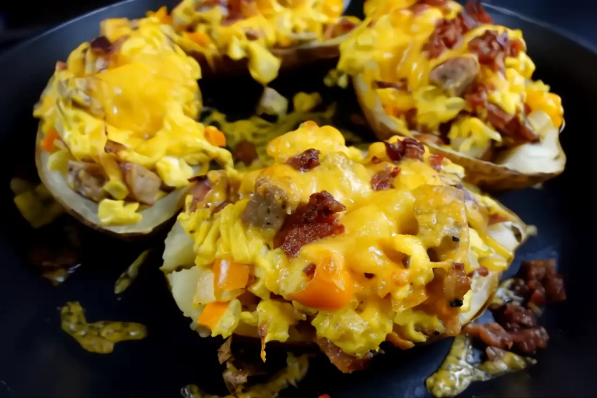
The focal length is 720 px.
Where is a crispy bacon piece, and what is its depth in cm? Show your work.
Position in the image: (309, 223)
Opposite edges: (274, 247), (339, 202)
Size in pixels = sqrt((339 - 274)^2 + (247 - 202)^2) = 79 px
Physical size: about 2.4 cm
Distance = focal length * physical size / size in pixels = 720 * 2.4 / 79 = 21.9 cm
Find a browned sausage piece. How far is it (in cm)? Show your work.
Position in the image: (455, 74)
Opposite edges: (432, 83), (478, 65)
Size in pixels = sqrt((478 - 432)^2 + (83 - 65)^2) = 49 px
Physical size: about 1.8 cm
Distance = focal length * physical size / size in pixels = 720 * 1.8 / 49 = 26.4 cm
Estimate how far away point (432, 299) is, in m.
0.22
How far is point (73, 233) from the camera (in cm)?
27.3
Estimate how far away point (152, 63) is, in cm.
28.1
